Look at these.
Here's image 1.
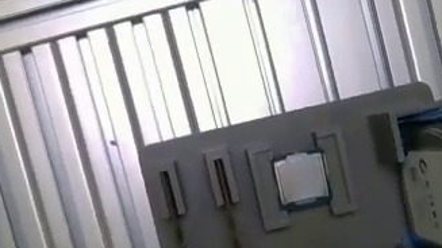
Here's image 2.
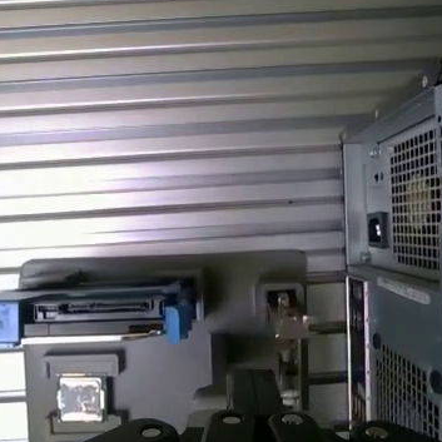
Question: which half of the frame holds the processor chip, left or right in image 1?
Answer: right

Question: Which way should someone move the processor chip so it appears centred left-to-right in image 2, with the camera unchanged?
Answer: right

